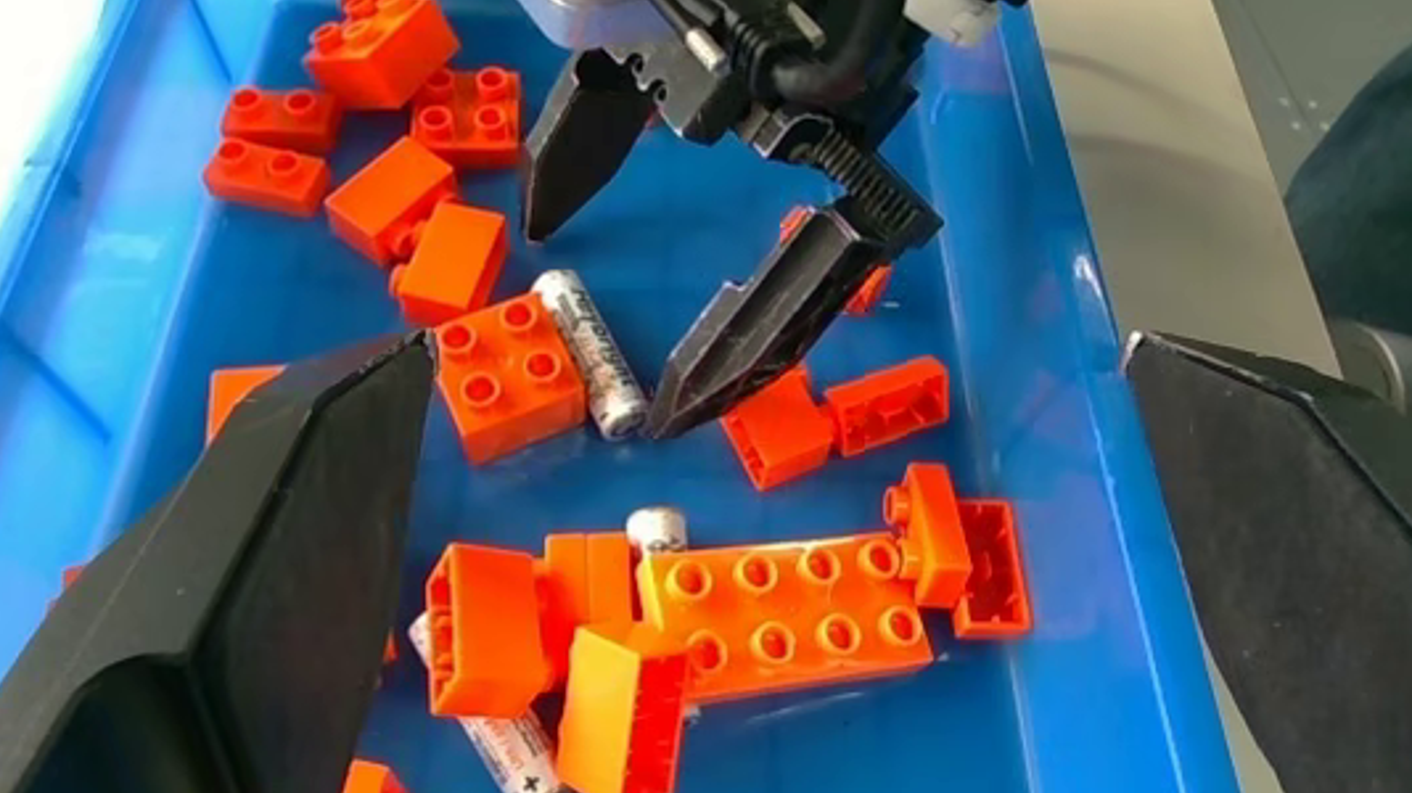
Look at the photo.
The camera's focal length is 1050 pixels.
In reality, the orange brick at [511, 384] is 2.9 cm wide.
